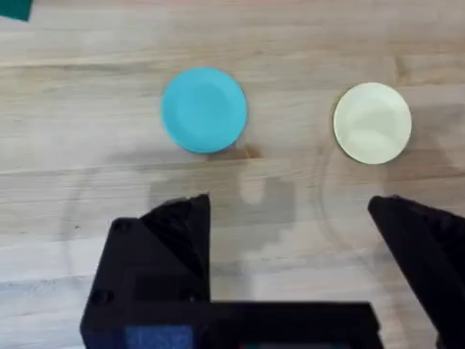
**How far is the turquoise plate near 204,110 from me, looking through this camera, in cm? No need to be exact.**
Looking through the camera, the turquoise plate near 204,110 is about 47 cm away.

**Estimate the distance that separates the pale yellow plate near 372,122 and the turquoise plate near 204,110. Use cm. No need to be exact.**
The straight-line distance between the pale yellow plate near 372,122 and the turquoise plate near 204,110 is 24 cm.

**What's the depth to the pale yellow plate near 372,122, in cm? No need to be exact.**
Seen from the camera, the pale yellow plate near 372,122 lies at a depth of 50 cm.

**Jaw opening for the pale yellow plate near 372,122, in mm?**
Side to side, the width of the pale yellow plate near 372,122 is about 117 mm.

